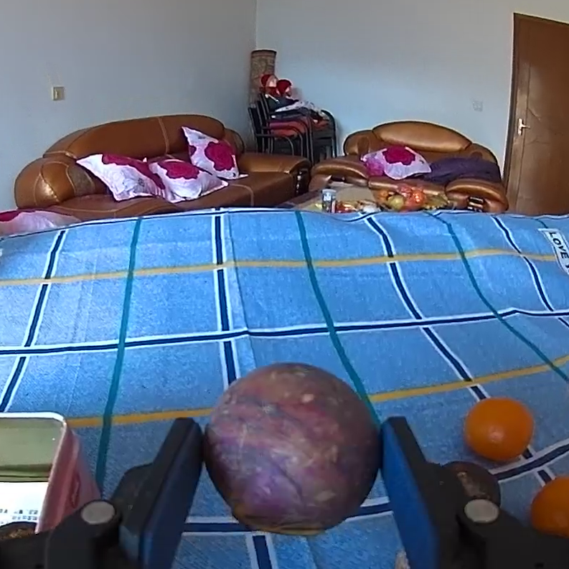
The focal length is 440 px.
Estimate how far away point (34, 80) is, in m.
1.98
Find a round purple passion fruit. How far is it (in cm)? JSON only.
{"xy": [292, 452], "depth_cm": 10.1}
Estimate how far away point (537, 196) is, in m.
3.64
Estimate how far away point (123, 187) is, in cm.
202.0
